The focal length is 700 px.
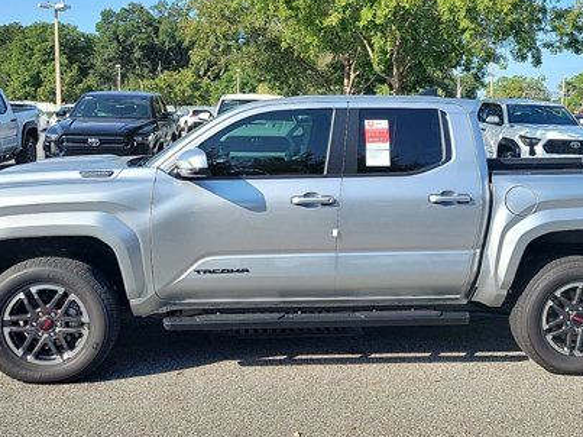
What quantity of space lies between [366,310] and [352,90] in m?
23.7

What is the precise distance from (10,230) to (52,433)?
4.32 feet

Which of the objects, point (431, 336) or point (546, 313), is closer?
point (546, 313)

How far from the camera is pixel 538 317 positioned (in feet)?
15.2

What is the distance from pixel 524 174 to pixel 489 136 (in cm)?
1097

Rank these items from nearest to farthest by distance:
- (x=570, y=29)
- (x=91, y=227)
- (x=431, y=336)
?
(x=91, y=227) → (x=431, y=336) → (x=570, y=29)

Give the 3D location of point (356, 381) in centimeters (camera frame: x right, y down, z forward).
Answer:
(43, 108, 464)

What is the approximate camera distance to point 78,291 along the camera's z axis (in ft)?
15.0

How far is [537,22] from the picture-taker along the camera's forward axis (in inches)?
731

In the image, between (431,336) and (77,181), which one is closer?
(77,181)

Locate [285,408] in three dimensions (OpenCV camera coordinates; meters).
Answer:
(-0.03, 1.14, 4.23)

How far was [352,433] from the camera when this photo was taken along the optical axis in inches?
154

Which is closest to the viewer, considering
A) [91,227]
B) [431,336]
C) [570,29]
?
[91,227]

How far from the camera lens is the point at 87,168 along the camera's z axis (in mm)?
4896

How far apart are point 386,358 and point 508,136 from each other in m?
10.4

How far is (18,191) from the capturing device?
15.0ft

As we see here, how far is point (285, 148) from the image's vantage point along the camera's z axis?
4.75 metres

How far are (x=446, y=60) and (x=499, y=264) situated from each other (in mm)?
16641

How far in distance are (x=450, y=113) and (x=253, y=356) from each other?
7.34 feet

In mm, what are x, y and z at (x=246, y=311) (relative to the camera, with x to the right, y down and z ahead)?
(-297, 626, 4753)

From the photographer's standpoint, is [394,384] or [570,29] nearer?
[394,384]

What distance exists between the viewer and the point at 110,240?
453 cm

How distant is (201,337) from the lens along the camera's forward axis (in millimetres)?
5568
